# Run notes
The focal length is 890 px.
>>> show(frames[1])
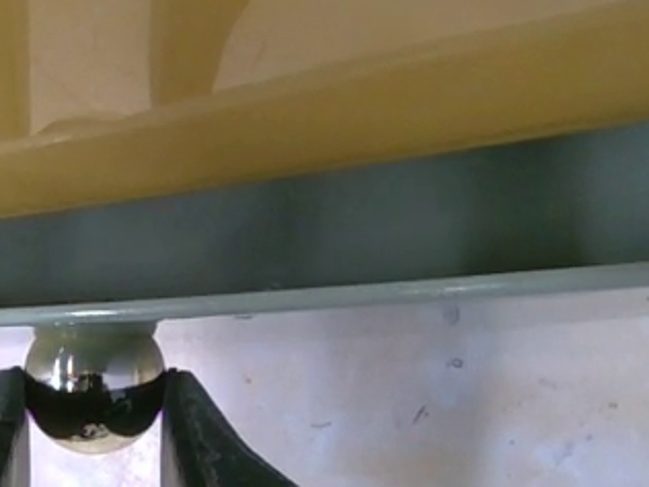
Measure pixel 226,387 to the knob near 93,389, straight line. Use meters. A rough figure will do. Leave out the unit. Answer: 0.07
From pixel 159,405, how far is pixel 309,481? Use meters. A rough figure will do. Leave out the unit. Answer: 0.06
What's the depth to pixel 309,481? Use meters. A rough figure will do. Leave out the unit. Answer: 0.18
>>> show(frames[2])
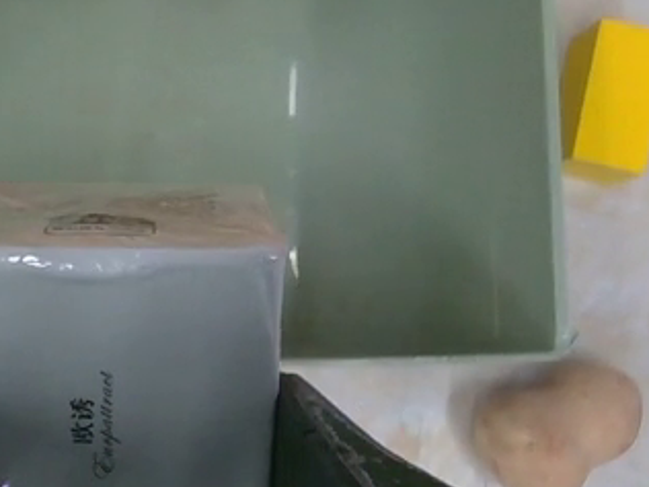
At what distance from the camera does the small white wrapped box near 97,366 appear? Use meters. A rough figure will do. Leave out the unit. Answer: 0.12
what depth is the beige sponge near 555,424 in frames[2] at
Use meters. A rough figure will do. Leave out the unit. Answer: 0.30
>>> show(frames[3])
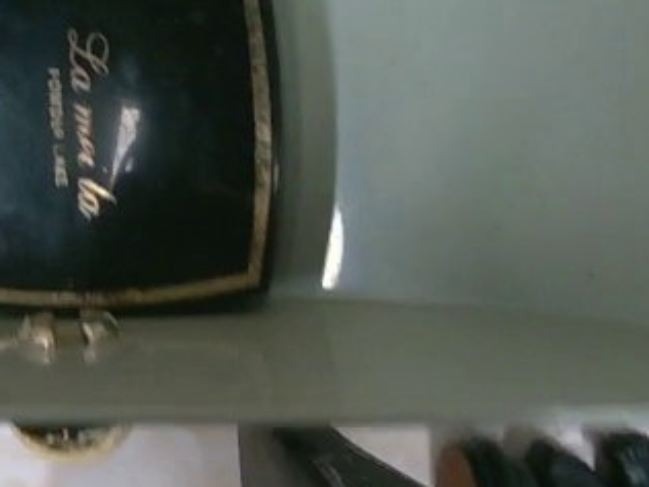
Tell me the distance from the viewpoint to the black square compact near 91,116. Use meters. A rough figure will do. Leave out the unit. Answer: 0.15
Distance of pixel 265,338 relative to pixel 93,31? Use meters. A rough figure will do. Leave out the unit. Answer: 0.06
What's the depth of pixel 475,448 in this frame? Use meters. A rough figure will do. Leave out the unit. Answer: 0.17
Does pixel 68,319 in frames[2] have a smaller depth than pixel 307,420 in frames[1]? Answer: yes
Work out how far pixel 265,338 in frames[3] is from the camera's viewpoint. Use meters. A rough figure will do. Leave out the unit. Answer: 0.15
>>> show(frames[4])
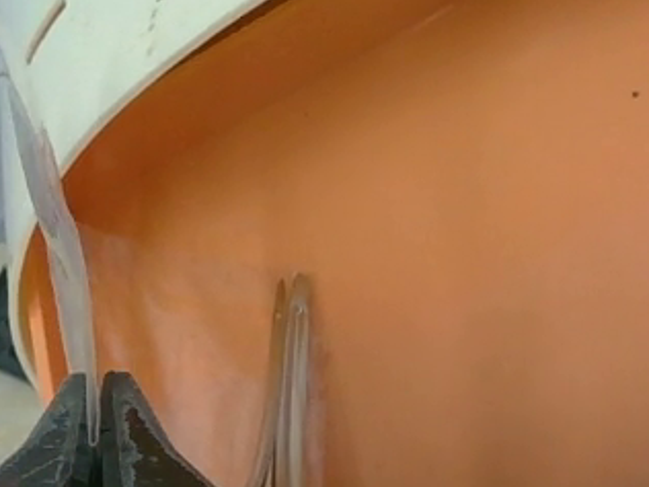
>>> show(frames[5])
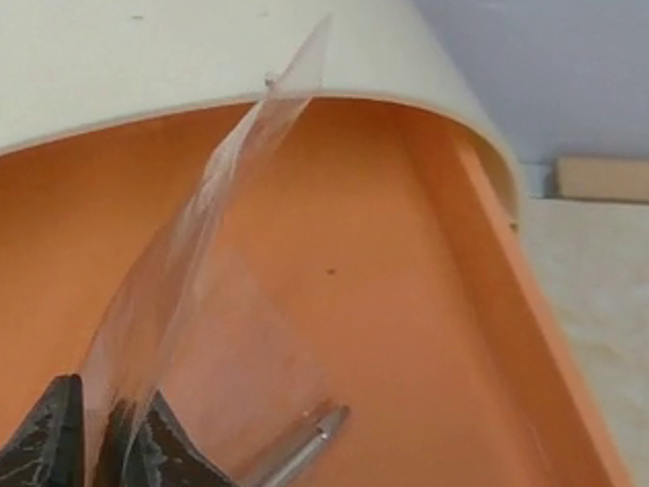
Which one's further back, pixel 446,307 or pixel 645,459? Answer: pixel 645,459
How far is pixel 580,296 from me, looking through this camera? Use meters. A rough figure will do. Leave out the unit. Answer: 0.45
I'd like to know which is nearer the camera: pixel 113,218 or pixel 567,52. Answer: pixel 113,218
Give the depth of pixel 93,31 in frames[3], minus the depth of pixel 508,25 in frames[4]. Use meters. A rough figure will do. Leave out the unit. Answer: -0.09
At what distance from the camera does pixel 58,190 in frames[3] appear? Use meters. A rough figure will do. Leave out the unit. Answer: 0.15
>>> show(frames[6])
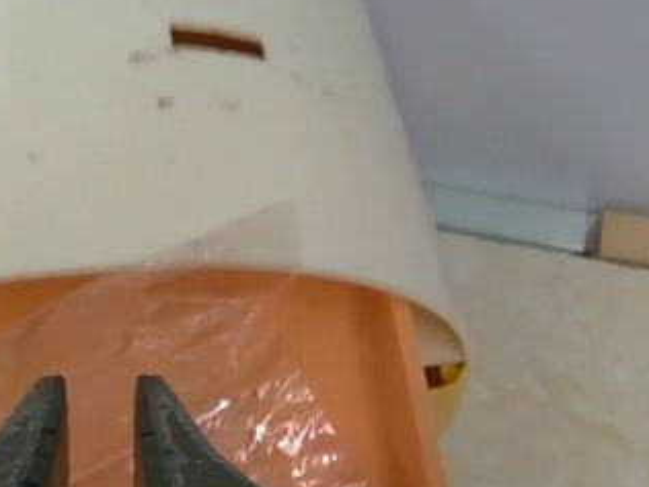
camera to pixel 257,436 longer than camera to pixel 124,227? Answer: yes
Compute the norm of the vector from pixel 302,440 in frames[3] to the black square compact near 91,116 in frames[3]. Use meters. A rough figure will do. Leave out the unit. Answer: 0.07
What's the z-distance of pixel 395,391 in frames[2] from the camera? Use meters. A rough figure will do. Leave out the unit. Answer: 0.33
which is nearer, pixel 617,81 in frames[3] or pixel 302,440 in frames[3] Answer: pixel 302,440 in frames[3]
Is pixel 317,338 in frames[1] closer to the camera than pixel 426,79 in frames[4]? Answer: yes
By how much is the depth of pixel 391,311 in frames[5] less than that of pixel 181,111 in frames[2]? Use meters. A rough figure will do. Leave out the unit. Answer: 0.10
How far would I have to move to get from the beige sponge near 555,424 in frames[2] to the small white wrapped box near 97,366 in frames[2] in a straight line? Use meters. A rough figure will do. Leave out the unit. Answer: 0.21
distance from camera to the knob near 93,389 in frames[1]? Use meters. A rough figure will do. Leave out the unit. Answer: 0.13
